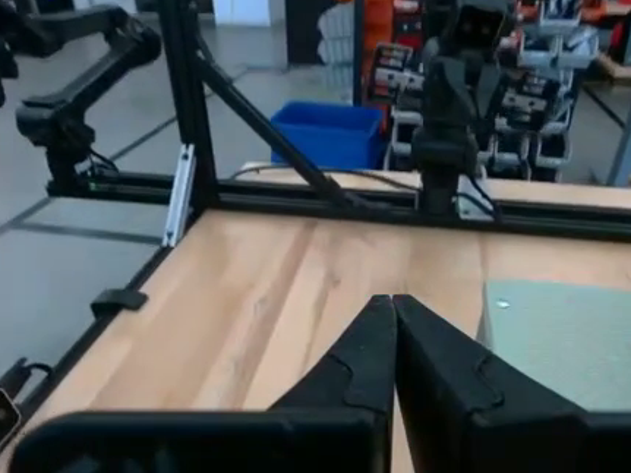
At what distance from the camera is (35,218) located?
2450mm

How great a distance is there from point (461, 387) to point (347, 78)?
112.18 inches

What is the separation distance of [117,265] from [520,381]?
220.8 centimetres

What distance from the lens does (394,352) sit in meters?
0.076

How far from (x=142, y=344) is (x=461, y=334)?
489 mm

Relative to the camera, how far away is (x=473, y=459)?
0.055m

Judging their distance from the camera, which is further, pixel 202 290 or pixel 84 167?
pixel 84 167

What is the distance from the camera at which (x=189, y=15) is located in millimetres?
616

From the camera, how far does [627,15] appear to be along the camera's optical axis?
6.124 feet

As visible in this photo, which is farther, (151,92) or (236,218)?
(151,92)

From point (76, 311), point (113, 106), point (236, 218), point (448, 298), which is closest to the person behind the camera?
point (448, 298)

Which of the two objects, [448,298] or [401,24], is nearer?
[448,298]

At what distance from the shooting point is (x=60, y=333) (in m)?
1.735

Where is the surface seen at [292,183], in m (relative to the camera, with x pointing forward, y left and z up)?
(0.790, 0.038, 0.088)

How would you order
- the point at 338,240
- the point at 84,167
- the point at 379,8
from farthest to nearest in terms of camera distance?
the point at 379,8 > the point at 84,167 > the point at 338,240

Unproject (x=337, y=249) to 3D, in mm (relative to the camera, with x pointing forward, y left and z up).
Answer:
(655, -31, -18)

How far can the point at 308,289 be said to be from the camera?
0.582 m

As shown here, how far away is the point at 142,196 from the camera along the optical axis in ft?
2.573

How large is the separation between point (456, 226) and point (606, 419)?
677mm

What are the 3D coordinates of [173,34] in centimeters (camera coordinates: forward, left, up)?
(62.2, 18.4, 26.3)

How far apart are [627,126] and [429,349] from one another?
288.6 centimetres

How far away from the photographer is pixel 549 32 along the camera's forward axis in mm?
1958

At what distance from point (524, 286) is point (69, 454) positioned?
1.115ft
